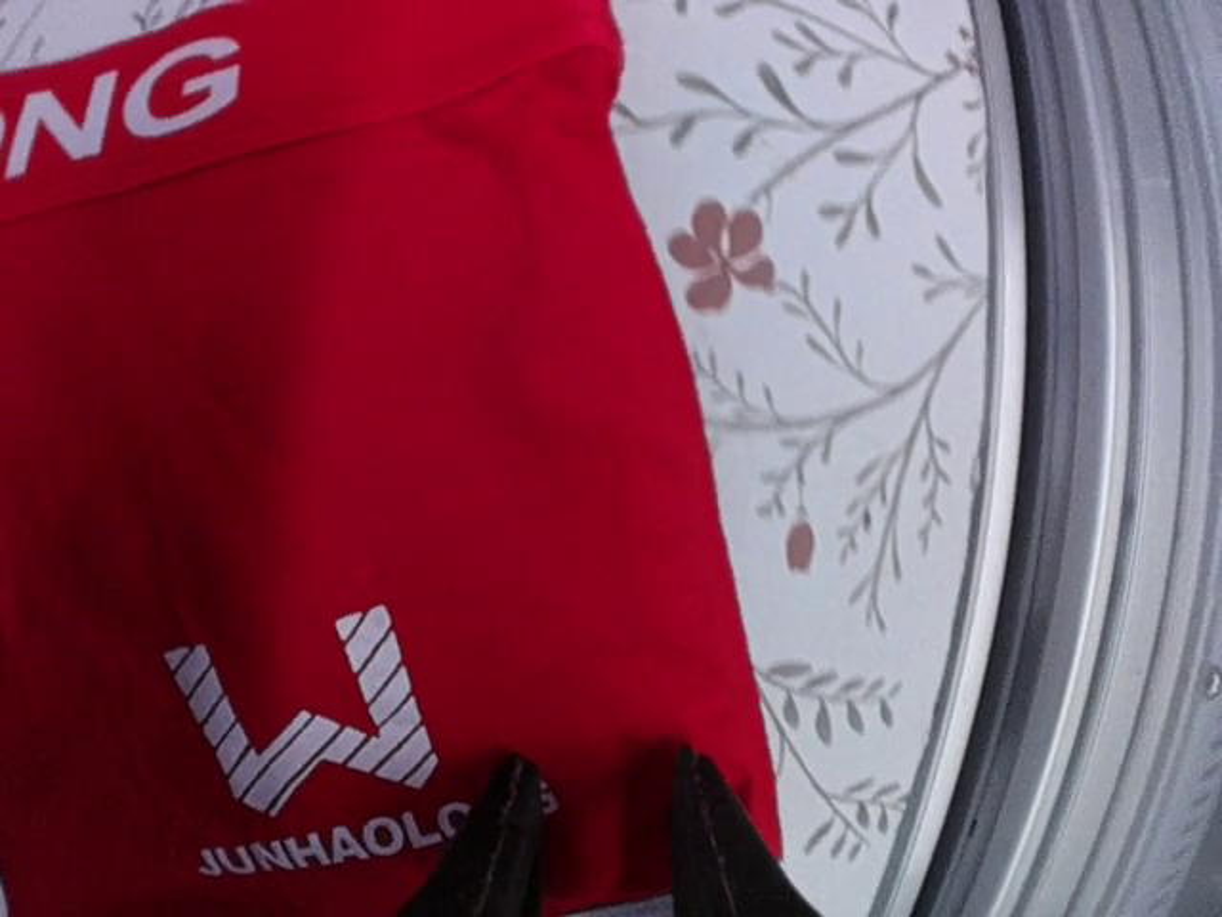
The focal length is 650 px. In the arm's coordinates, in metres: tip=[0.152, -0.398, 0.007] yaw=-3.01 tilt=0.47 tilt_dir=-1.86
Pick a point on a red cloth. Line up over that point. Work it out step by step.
Red cloth: pixel (358, 514)
Going straight down, the gripper lands at: (608, 779)
Error right in the image ≈ -0.035 m
Error up in the image ≈ 0.043 m
Image right, in the arm's axes = (cos(yaw), sin(yaw)) = (cos(-3.01), sin(-3.01)) = (-0.991, -0.131)
Image up, in the arm's axes = (-sin(yaw), cos(yaw)) = (0.131, -0.991)
Move = error right * image right + error up * image up = -0.035 * (-0.991, -0.131) + 0.043 * (0.131, -0.991) = (0.040, -0.038) m
New position = tip + move = (0.152, -0.398) + (0.040, -0.038) = (0.192, -0.436) m
Distance to move = sqrt(0.040^2 + (-0.038)^2) = 0.055 m
Lined up already (within 0.02 m)? 0.055 >= 0.02, so no
